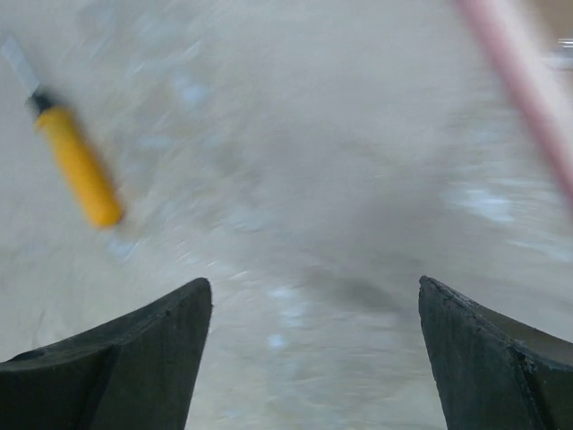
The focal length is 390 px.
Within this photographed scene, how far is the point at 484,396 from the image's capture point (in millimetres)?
85

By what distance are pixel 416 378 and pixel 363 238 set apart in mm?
75

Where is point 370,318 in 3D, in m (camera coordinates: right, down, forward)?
(0.043, 0.053, 0.194)

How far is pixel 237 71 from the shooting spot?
0.210 meters

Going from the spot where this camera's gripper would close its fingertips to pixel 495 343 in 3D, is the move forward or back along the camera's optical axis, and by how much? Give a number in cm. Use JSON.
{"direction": "back", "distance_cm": 6.7}

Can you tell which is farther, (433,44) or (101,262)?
(101,262)

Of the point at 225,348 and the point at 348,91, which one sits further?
the point at 225,348

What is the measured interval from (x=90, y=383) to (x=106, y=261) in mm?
191

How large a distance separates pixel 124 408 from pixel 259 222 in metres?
0.134

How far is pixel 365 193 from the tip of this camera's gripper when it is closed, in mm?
65

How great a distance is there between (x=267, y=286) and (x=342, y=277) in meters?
0.042

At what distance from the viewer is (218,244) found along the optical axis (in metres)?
0.221

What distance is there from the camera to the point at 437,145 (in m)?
0.178

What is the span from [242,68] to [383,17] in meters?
0.076

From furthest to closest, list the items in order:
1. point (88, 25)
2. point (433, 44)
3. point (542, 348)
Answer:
point (88, 25), point (433, 44), point (542, 348)

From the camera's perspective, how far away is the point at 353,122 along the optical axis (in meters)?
0.191

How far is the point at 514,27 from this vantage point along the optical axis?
15.7 cm

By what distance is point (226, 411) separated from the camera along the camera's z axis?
22.6 centimetres

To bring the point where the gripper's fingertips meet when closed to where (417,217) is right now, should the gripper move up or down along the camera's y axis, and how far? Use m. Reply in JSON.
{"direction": "up", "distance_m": 0.027}

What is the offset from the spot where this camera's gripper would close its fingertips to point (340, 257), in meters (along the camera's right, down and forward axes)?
(0.017, -0.006, 0.050)

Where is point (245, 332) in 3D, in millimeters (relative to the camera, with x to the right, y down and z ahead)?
(-22, 66, 219)

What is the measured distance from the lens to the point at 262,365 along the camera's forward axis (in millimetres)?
216

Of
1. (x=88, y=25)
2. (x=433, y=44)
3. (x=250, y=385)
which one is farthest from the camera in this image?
(x=88, y=25)

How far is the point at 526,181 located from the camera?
0.166 m

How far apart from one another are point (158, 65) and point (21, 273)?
16.8 cm

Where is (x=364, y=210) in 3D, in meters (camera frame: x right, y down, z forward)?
(0.039, -0.002, 0.192)

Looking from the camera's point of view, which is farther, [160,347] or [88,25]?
[88,25]
